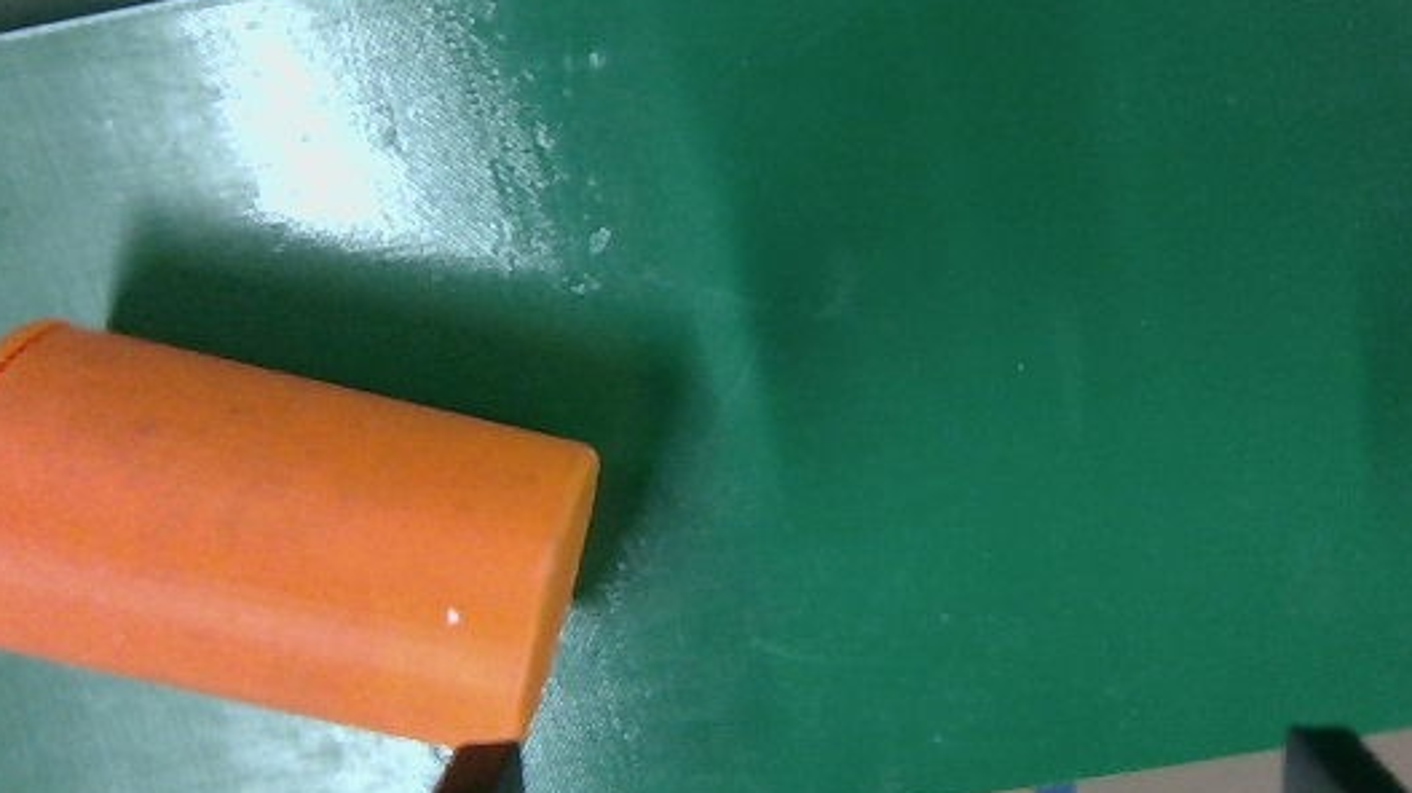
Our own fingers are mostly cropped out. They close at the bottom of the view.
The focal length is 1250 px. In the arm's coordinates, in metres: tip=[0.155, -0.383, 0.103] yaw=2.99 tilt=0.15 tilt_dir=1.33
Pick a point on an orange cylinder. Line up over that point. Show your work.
Orange cylinder: at (170, 515)
Going straight down, the gripper lands at: (881, 615)
Offset right in the image ≈ -0.091 m
Offset up in the image ≈ 0.035 m
Image right, in the arm's axes = (cos(yaw), sin(yaw)) = (cos(2.99), sin(2.99)) = (-0.989, 0.151)
Image up, in the arm's axes = (-sin(yaw), cos(yaw)) = (-0.151, -0.989)
Move = offset right · image right + offset up · image up = -0.091 · (-0.989, 0.151) + 0.035 · (-0.151, -0.989) = (0.085, -0.048) m
New position = tip + move = (0.155, -0.383) + (0.085, -0.048) = (0.240, -0.431) m
Length of the move = √(0.085² + (-0.048)²) = 0.098 m
Already lined up (within 0.02 m)? 0.098 ≥ 0.02, so no
